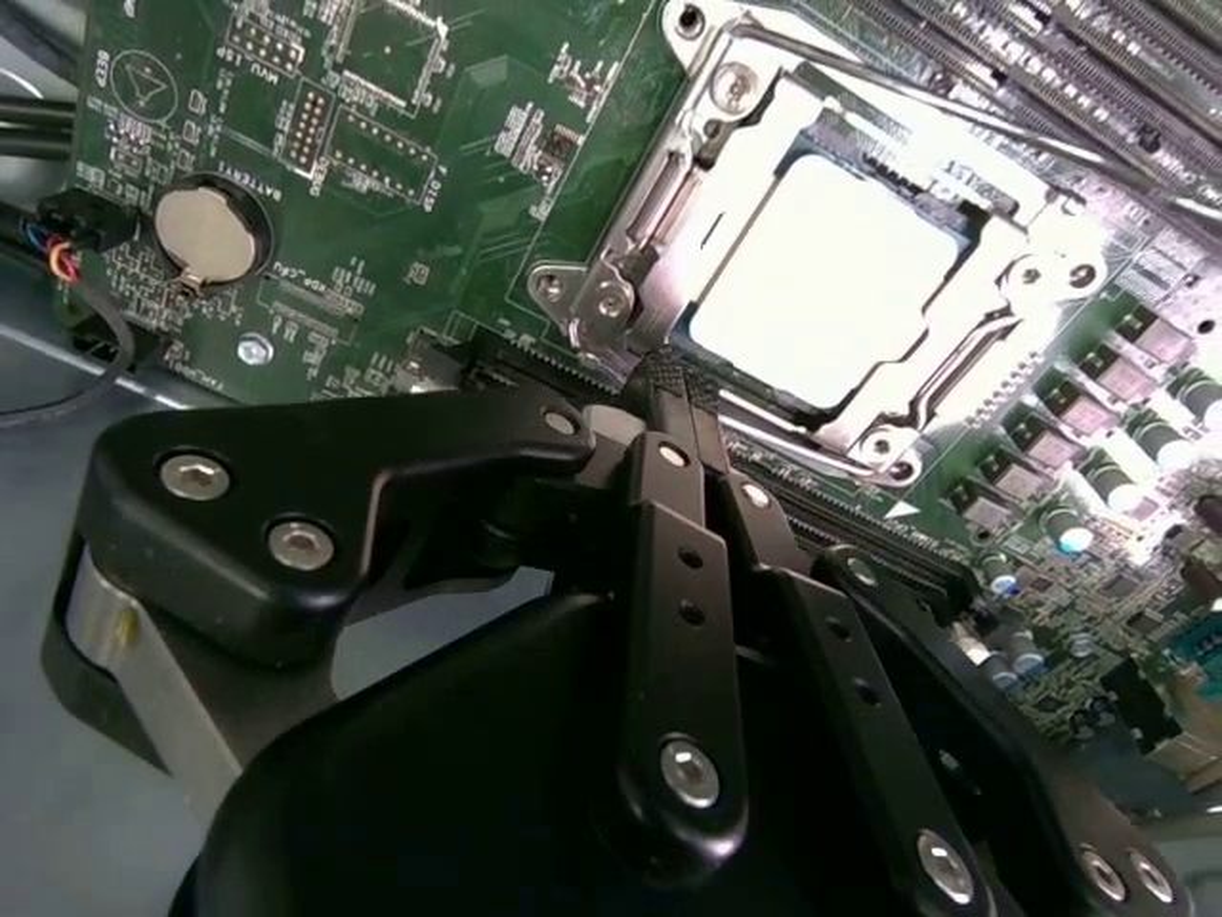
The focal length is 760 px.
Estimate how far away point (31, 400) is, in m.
0.160
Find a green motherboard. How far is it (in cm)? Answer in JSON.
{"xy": [380, 155], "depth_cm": 14.7}
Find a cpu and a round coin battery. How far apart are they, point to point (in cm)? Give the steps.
Cpu: at (856, 266), depth ≈ 14.7 cm
Round coin battery: at (209, 228), depth ≈ 15.0 cm
Difference across the image ≈ 12.8 cm
Depth difference = 15.0 - 14.7 = 0.3 cm
Distance = sqrt(difference across the image^2 + depth difference^2) = sqrt(12.8^2 + 0.3^2) = 12.8 cm
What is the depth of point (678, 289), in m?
0.152
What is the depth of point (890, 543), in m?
0.189
